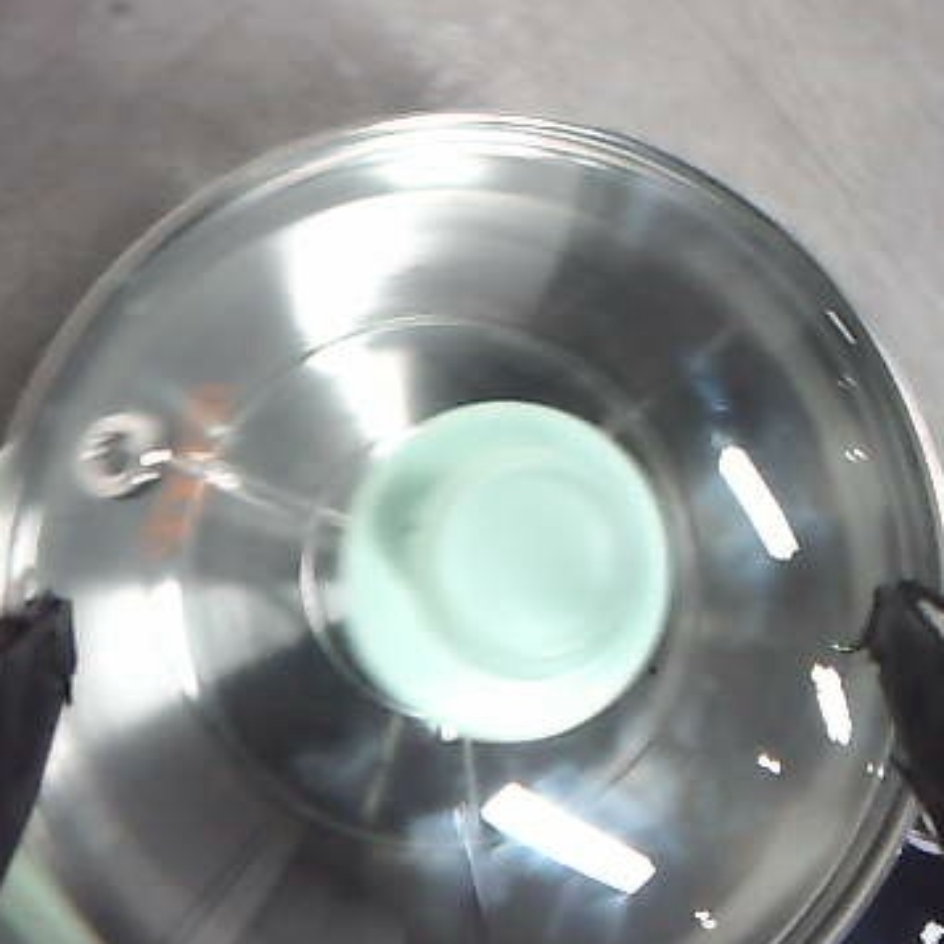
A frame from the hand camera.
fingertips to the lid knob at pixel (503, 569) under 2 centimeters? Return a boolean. false
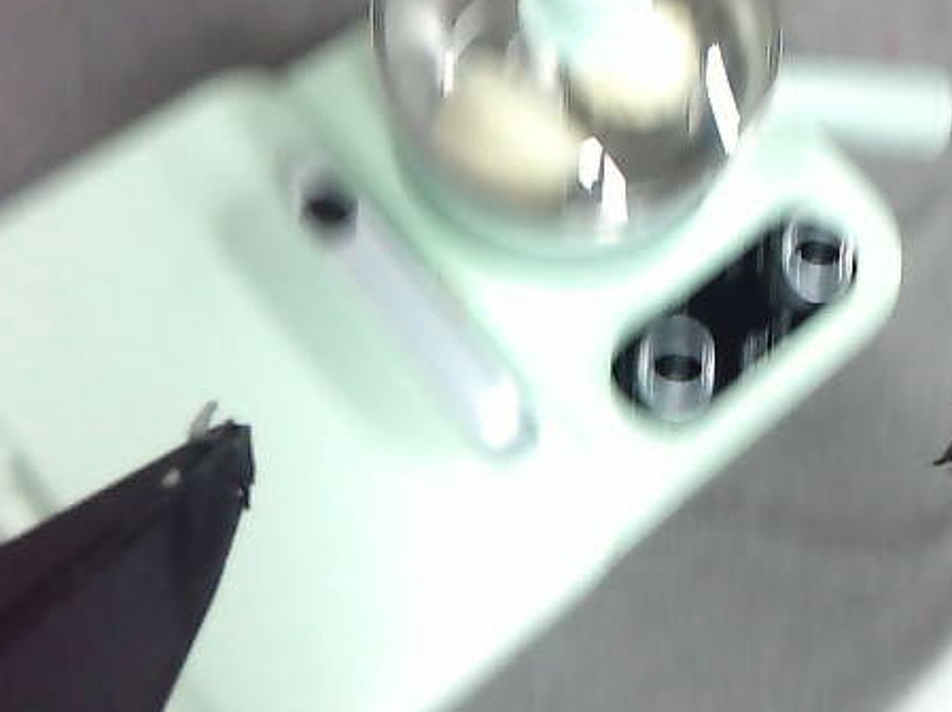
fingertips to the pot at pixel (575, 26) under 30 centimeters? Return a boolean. true
